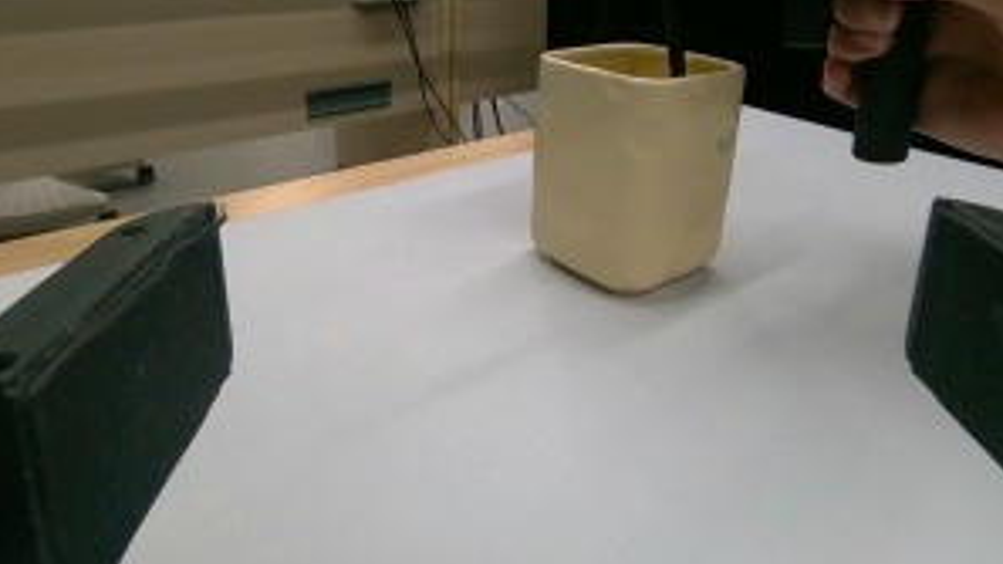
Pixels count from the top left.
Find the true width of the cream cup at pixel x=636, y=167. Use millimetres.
Just about 97 millimetres.
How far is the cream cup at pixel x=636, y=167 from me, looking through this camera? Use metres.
0.333 metres.
